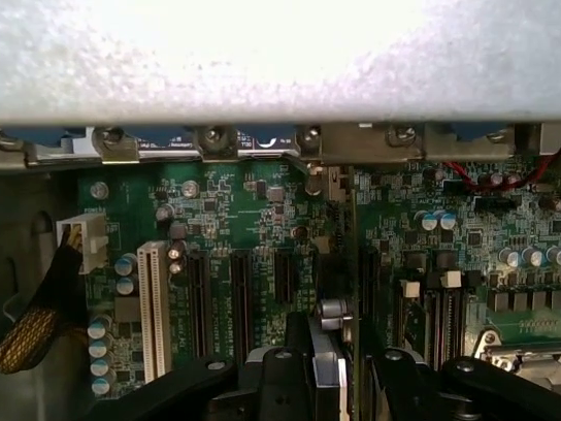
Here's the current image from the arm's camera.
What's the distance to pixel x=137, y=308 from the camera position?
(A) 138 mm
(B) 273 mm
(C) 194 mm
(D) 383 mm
C
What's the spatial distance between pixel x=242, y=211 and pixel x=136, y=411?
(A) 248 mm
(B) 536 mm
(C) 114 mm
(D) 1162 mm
C
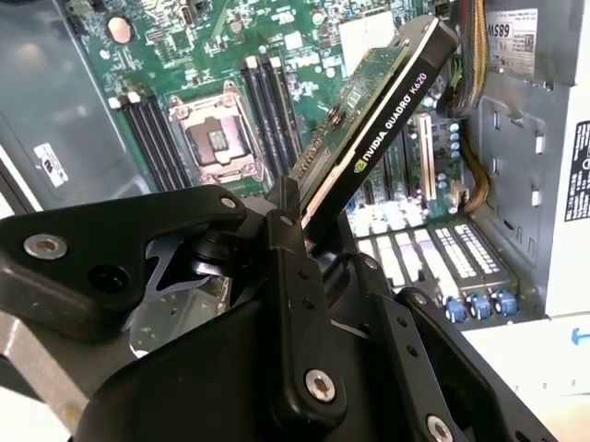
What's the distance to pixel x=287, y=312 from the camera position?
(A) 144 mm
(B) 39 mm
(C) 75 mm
C
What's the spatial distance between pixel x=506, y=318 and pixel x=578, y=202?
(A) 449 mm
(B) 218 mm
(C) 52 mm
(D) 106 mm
D
